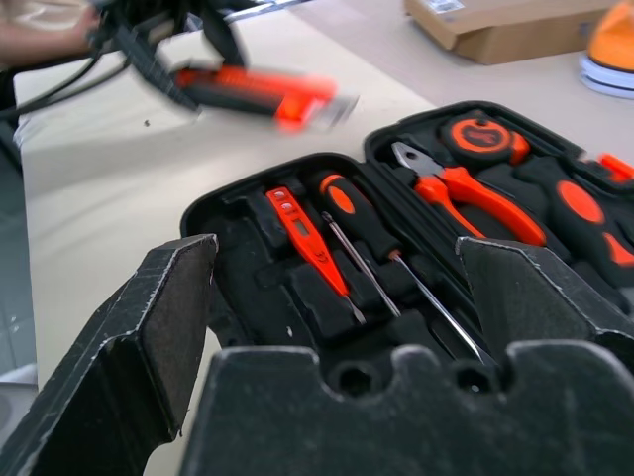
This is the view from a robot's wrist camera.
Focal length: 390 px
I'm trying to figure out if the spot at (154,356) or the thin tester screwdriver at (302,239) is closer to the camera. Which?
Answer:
the spot at (154,356)
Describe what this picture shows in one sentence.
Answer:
An open black case of orange and black hand tools lies on a pale table, while another robotic gripper holds a blurred orange and black tool at the upper left.
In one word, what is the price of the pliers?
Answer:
Unknown
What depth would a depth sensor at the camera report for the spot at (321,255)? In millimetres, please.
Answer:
248 mm
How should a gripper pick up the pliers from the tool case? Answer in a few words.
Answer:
Grip the orange handles and lift gently.
